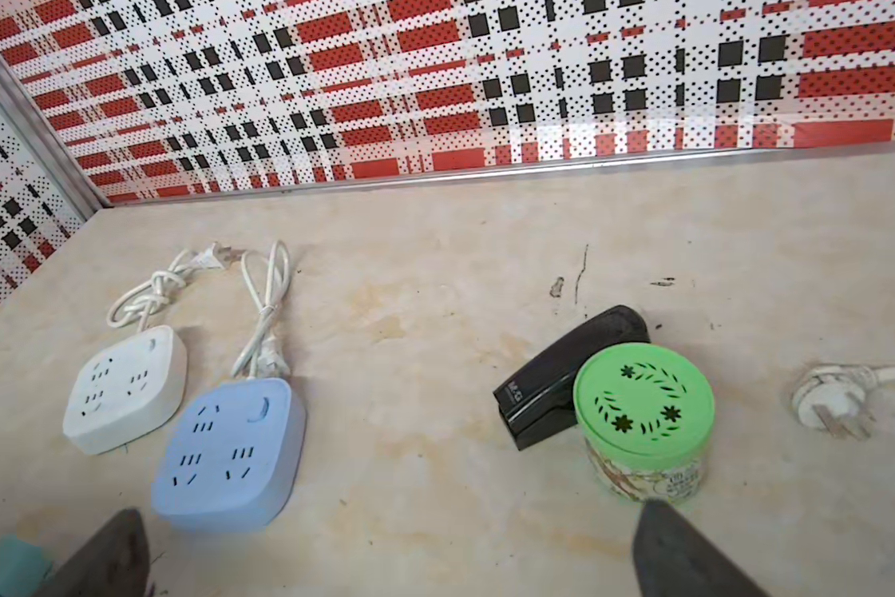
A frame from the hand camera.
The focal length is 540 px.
Facing the lens head-on, would the white socket cube near (120,388) be off to your right or left?

right

Quick one, camera's view: which side of the white socket cube near (120,388) is farther from the gripper, left or right?

left

To nudge the green-lidded jar with the gripper, which way should the gripper head, left or right, from the camera's view?

right

Placing a thin print of this photo face up on a lightbox and looking down, which side would the green-lidded jar appear on: left or right?

right

Would an on-camera flash light the green-lidded jar less strongly than the white socket cube near (120,388)?

no

